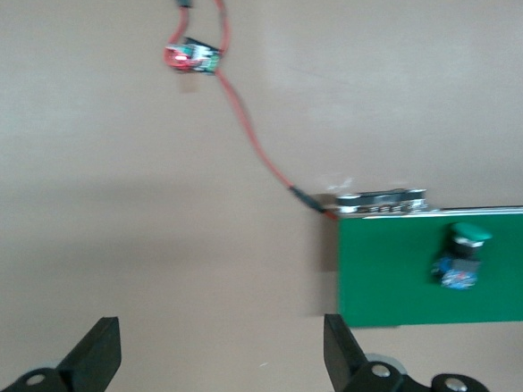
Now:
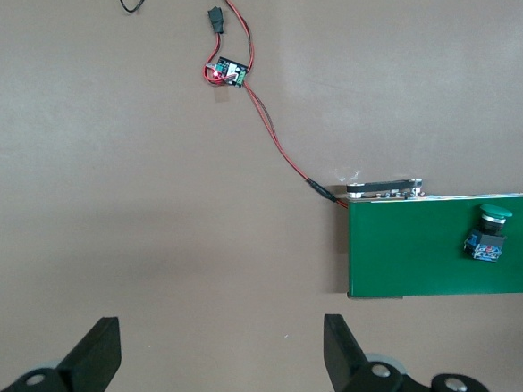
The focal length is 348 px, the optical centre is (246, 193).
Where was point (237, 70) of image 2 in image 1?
[207, 54]
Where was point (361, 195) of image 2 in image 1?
[354, 209]
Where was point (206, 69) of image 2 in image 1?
[170, 51]
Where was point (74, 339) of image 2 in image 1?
[13, 372]
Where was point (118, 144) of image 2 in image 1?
[62, 141]
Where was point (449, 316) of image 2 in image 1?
[447, 341]
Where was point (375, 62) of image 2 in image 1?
[372, 48]
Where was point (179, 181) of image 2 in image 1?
[137, 187]
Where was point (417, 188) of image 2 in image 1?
[419, 200]
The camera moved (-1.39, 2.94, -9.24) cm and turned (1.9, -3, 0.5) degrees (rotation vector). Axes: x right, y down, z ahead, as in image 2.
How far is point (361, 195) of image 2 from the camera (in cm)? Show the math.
Match in image 1: (354, 209)
Lens distortion: small
With the camera's turn undone = (354, 209) rotated by (-1.9, 3, -0.5) degrees = (375, 220)
Shift in y = 220 - 195 = 25 px
Pixels from centre = 220 - 193 = 27 px
Depth = (focal length * move down - pixels from centre * move ahead) / shift = (348 * 2.94 - 27 * (-9.24)) / 25 = (1023.12 - (-249.48)) / 25 = 1272.6 / 25 = 50.9 cm
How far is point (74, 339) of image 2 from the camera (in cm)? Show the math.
Match in image 1: (13, 372)
Lens distortion: small
With the camera's turn undone = (13, 372) rotated by (-1.9, 3, -0.5) degrees = (36, 383)
Shift in y = 383 - 339 = 44 px
Pixels from centre = 383 - 193 = 190 px
Depth = (focal length * move down - pixels from centre * move ahead) / shift = (348 * 2.94 - 190 * (-9.24)) / 44 = (1023.12 - (-1755.6)) / 44 = 2778.72 / 44 = 63.2 cm
